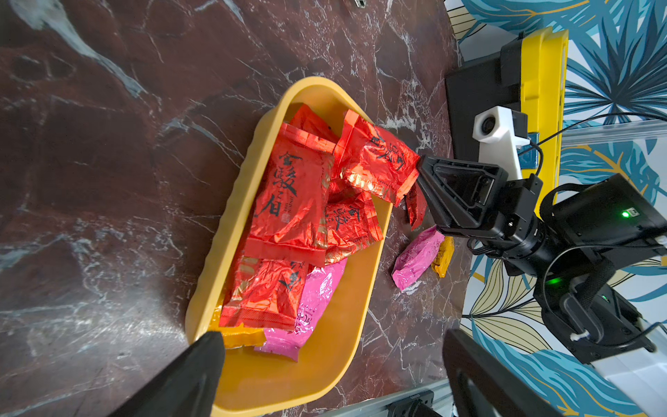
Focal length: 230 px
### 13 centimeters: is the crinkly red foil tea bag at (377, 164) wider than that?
no

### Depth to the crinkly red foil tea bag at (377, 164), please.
221 millimeters

